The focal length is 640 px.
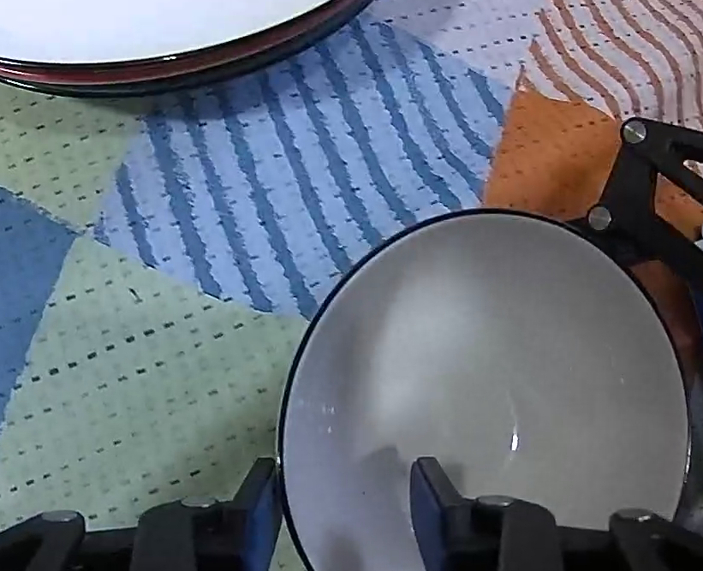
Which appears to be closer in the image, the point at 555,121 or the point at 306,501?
the point at 306,501

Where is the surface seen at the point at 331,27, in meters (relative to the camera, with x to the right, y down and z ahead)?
(-0.006, -0.082, 0.193)

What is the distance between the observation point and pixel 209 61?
167 millimetres

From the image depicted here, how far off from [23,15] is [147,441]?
5.60 inches

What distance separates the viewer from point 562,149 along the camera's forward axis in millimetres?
238

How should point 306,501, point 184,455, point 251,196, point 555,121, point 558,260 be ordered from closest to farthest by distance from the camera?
point 306,501 → point 558,260 → point 184,455 → point 251,196 → point 555,121

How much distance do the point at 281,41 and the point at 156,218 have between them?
0.07 metres

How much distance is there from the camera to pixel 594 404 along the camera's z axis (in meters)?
0.17

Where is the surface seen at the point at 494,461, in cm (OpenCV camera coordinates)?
(4.2, 5.1, 17.8)

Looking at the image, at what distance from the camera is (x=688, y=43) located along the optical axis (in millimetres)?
265

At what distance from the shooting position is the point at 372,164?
22.3 centimetres

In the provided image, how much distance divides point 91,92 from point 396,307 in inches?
4.49

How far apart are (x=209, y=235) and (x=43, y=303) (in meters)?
0.06

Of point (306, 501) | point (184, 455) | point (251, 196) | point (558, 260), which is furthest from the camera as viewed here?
point (251, 196)

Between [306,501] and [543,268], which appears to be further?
[543,268]

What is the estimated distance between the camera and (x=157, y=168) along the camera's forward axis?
0.21 m

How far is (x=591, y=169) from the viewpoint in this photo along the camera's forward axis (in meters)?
0.24

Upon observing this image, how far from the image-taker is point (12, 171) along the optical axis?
0.641 feet

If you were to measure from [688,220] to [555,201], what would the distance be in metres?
0.07

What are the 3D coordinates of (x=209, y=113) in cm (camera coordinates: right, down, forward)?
(-4.9, -6.0, 21.4)

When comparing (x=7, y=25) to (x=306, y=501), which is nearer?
(x=306, y=501)

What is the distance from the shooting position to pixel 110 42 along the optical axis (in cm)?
17.5

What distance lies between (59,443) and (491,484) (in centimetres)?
13.3
